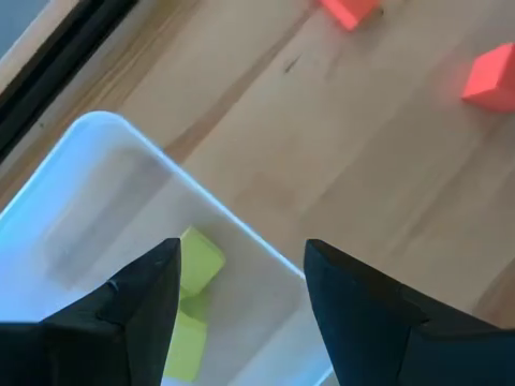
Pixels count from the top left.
fingers -> the red block at pixel (509, 80): lateral, vertical, depth?
right: 17.3cm, up: 5.0cm, forward: 13.1cm
Tell me how far the end effector's fingertips are from the cube at pixel (201, 253).
~10.8cm
